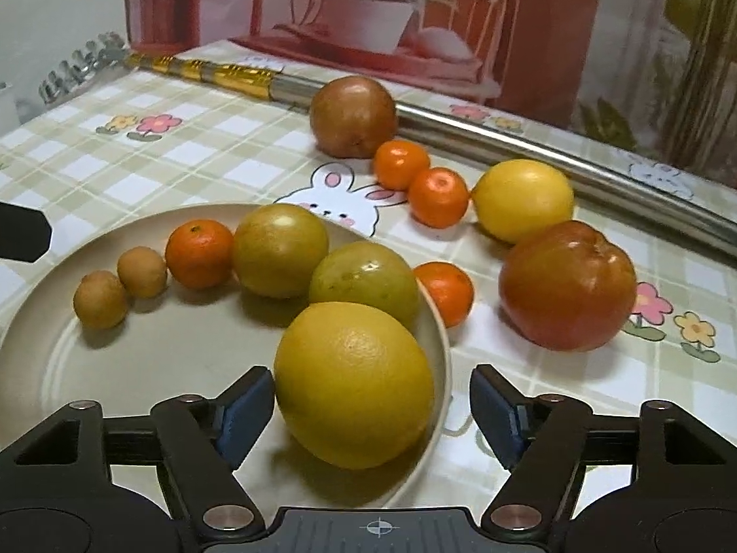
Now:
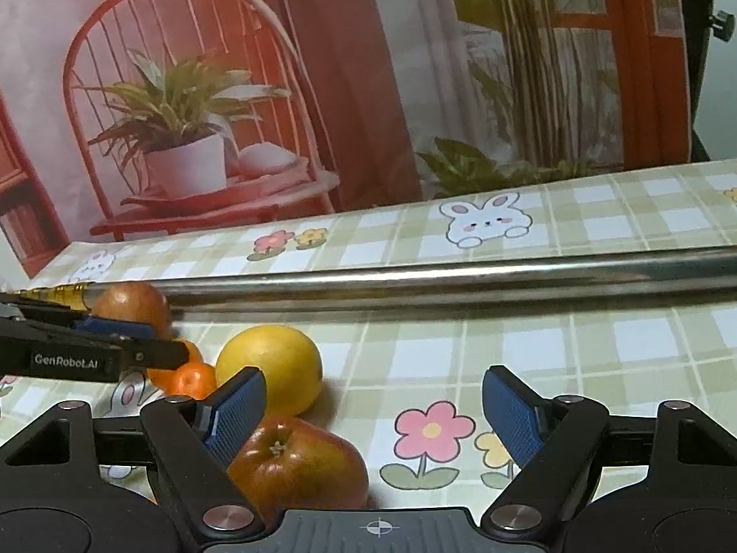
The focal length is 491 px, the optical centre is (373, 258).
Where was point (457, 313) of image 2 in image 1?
[647, 227]
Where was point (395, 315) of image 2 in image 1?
[601, 210]
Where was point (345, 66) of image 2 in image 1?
[555, 2]
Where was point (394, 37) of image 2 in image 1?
[607, 1]
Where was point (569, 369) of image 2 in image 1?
[729, 300]
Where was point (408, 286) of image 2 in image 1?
[625, 191]
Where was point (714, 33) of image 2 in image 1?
out of view
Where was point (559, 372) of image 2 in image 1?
[723, 299]
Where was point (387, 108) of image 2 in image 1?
[572, 54]
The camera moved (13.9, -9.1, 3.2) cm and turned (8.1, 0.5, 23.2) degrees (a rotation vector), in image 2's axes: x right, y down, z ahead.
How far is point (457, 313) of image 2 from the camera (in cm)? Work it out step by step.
Same point in image 1: (647, 227)
Lens distortion: too large to triangulate
Depth by eye ≈ 30.8 cm
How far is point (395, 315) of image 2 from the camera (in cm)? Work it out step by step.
Same point in image 1: (601, 210)
Lens distortion: too large to triangulate
Depth by eye ≈ 32.3 cm
